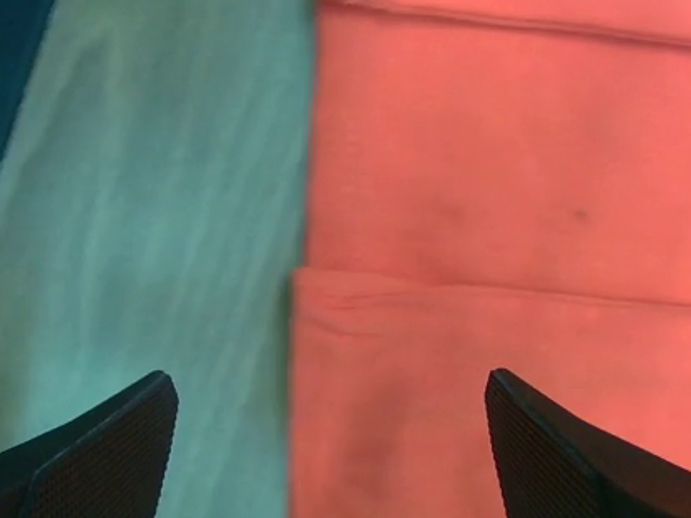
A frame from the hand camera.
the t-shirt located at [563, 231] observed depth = 21 cm.
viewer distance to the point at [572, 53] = 21 cm.
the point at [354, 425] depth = 21 cm.
